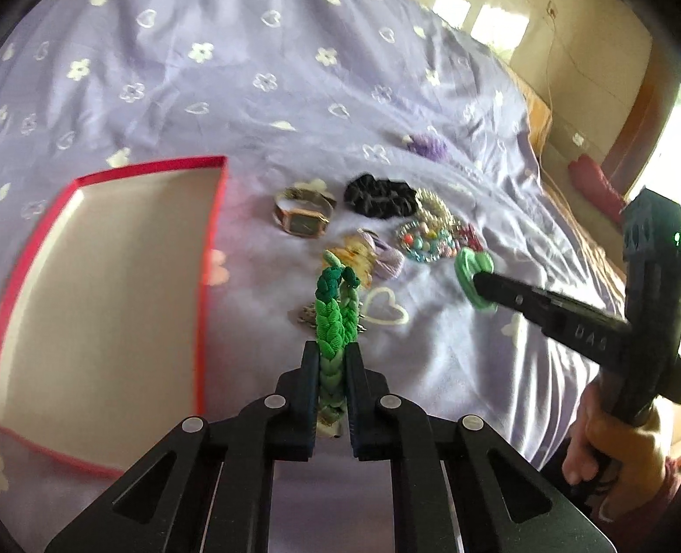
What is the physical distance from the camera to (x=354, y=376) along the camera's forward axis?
0.093m

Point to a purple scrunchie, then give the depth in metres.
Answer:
[426, 145], 0.406 metres

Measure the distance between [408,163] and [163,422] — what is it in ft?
1.390

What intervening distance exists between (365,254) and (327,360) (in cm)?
11.8

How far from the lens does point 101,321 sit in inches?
5.44

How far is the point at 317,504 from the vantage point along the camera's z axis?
0.092 m

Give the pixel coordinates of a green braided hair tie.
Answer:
(331, 317)

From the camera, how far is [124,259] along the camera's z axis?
17.5 cm

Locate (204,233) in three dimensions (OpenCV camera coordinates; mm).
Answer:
(-114, -37, 206)

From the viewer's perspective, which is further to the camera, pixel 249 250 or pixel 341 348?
pixel 249 250

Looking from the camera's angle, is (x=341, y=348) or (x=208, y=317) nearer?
(x=341, y=348)

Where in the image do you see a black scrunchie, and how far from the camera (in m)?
[377,197], 0.278 m

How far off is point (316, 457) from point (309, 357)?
6.3 centimetres

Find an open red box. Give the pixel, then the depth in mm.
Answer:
[102, 273], 161 mm

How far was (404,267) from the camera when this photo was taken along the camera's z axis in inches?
9.69

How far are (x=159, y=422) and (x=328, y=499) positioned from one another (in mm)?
103

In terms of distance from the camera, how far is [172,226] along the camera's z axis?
0.206 m

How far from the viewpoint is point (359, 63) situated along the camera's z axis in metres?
0.422

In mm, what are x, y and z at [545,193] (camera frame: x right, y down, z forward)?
(657, -267, 650)

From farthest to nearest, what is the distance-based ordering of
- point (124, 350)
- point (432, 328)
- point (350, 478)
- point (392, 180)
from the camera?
1. point (392, 180)
2. point (432, 328)
3. point (124, 350)
4. point (350, 478)

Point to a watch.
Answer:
[303,212]

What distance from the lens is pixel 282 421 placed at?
2.84 inches
